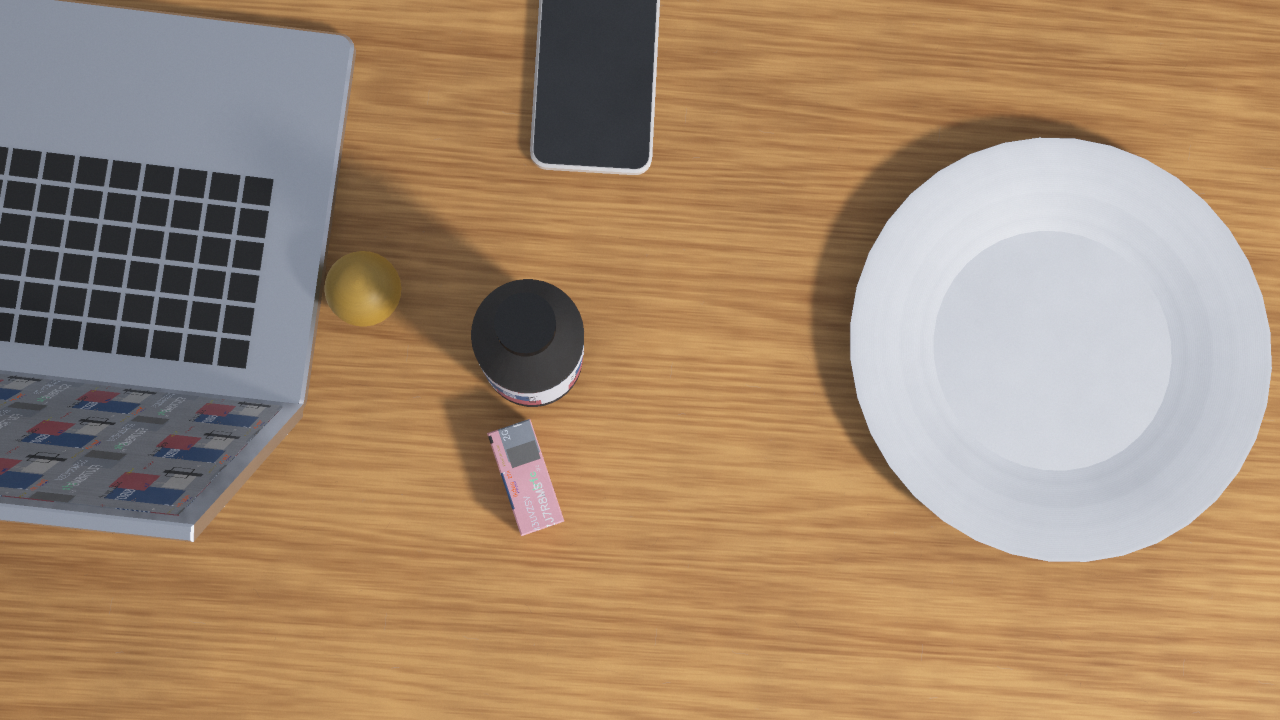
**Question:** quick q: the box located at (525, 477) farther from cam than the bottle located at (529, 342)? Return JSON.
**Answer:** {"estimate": true}

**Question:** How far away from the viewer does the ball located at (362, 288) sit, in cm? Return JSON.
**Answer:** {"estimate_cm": 76.5}

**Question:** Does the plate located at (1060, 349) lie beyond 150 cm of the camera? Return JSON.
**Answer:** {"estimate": false}

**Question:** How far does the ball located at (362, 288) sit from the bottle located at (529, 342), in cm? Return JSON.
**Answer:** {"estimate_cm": 14.0}

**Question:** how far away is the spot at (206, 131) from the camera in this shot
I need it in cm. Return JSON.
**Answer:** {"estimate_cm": 80.2}

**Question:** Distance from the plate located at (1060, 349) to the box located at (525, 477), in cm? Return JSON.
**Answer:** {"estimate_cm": 32.4}

